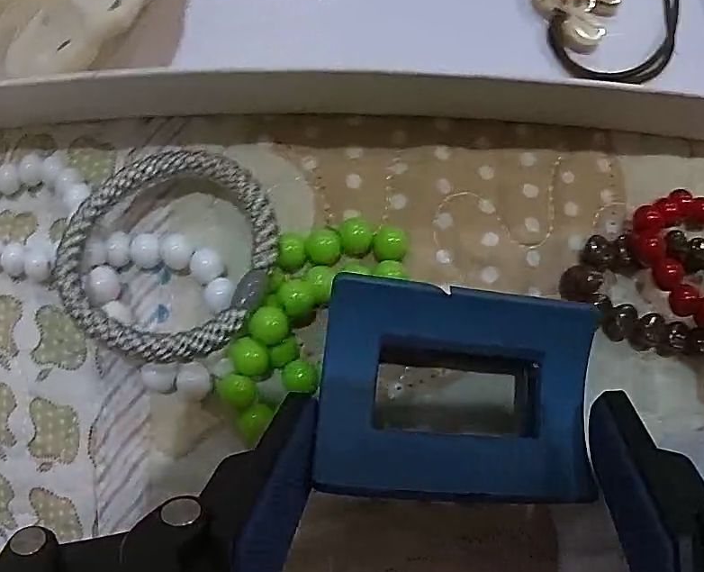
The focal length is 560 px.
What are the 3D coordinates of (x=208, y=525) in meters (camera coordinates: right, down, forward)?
(-0.024, 0.037, 0.080)

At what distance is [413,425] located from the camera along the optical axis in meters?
0.142

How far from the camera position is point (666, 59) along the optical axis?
163 millimetres

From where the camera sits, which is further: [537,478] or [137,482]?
[137,482]

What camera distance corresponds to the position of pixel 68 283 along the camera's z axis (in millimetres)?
122

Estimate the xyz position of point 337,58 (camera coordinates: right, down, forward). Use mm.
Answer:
(-7, -70, 162)

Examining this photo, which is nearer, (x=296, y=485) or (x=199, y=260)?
(x=296, y=485)

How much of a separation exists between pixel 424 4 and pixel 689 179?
0.108 m

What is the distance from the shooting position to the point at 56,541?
0.077 metres

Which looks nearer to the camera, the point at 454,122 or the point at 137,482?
the point at 137,482

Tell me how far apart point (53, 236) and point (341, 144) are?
9.3 cm

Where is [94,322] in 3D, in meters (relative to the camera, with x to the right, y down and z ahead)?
(-0.060, 0.009, 0.119)

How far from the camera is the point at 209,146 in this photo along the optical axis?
15.8 cm

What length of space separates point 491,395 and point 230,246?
0.082 meters

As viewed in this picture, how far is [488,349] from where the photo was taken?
4.66 inches

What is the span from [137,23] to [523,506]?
19.2 centimetres

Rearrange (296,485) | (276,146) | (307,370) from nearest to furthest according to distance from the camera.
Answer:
(296,485) < (307,370) < (276,146)

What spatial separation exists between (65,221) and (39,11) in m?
0.067

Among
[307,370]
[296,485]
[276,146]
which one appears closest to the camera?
[296,485]

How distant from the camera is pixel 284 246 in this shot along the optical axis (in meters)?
0.145

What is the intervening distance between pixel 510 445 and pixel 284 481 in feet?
0.159

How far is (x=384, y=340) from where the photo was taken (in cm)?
12.0

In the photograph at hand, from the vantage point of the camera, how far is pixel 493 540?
135mm
